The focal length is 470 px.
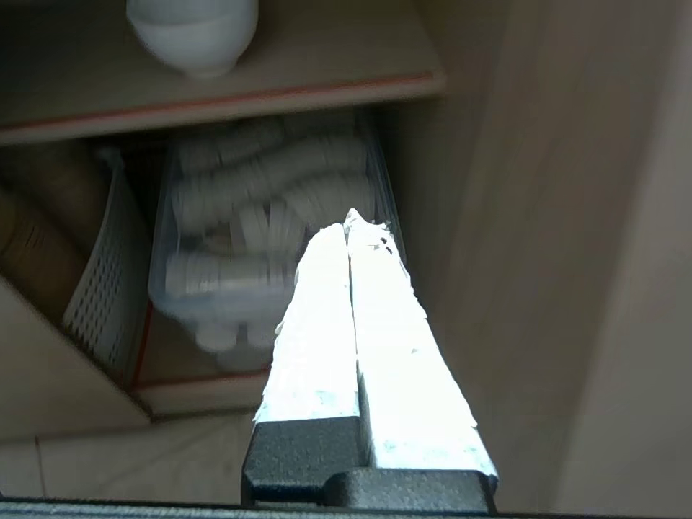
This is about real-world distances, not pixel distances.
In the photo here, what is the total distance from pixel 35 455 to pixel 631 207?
2.796ft

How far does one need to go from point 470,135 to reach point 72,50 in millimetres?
415

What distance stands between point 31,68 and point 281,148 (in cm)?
32.1

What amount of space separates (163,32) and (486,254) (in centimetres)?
31.2

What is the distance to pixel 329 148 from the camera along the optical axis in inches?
26.11

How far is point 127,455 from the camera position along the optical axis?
69.1 cm

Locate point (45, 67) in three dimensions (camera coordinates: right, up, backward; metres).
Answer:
(-0.307, 0.197, -0.446)

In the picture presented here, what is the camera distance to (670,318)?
0.207 metres

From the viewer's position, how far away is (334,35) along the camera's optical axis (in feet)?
1.510

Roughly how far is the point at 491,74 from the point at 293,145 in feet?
1.300

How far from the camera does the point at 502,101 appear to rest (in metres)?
0.303

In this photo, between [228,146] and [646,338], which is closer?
[646,338]

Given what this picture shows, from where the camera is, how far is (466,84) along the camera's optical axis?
356 millimetres

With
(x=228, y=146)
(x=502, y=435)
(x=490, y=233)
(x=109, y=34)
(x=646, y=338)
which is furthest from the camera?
(x=228, y=146)

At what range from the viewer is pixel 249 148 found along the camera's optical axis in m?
0.672

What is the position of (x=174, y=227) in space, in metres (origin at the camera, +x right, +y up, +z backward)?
(-0.227, 0.042, -0.597)

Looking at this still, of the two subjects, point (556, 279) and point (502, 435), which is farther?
point (502, 435)

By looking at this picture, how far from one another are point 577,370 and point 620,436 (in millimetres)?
38

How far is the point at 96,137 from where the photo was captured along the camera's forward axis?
2.283ft

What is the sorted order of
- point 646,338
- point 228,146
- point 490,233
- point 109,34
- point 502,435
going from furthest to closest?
point 228,146 > point 109,34 > point 502,435 > point 490,233 > point 646,338

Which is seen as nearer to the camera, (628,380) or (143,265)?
(628,380)

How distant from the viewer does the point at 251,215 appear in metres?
0.591

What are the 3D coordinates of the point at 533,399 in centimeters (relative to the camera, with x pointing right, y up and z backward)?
(13.1, -9.9, -33.5)
